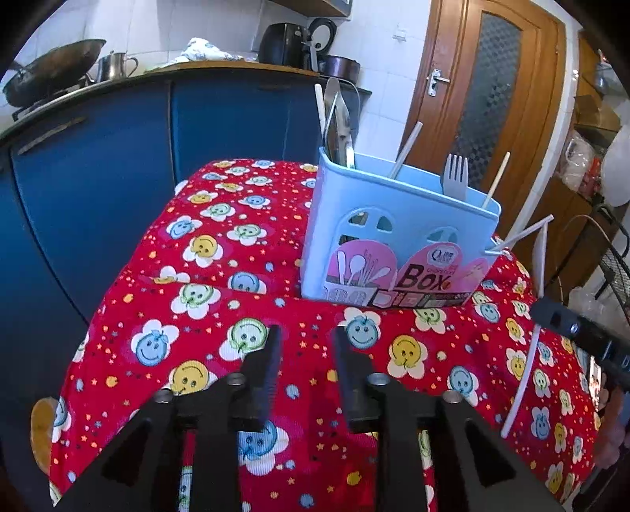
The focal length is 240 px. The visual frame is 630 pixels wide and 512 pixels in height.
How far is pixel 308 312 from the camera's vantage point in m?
0.19

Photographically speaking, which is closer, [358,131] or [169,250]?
[169,250]

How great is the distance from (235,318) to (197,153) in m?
0.54

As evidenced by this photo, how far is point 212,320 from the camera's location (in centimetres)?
17.0

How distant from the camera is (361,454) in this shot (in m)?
0.12

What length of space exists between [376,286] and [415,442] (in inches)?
5.70

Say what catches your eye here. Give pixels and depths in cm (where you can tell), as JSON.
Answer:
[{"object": "wok", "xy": [51, 67]}, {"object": "red smiley-face tablecloth", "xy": [205, 252], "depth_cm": 22.3}, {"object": "box", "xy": [394, 221], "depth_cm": 15.2}, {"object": "wooden door", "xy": [484, 87]}, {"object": "spoon", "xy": [528, 366]}, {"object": "wire rack", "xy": [614, 256]}]

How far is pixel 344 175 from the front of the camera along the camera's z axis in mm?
136

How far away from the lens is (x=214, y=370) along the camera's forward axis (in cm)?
14.3

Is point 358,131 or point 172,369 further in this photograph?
point 358,131

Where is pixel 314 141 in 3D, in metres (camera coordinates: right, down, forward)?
(0.022, -0.586, 1.009)

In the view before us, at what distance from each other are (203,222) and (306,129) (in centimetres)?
84.9

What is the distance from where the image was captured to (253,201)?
1.001ft

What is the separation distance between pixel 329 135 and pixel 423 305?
172 mm

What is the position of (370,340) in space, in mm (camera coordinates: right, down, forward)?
(46, 54, 177)

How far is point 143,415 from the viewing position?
52mm

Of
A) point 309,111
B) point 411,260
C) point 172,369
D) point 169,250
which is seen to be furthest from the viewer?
point 309,111

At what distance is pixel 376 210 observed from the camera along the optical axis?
14.8 cm
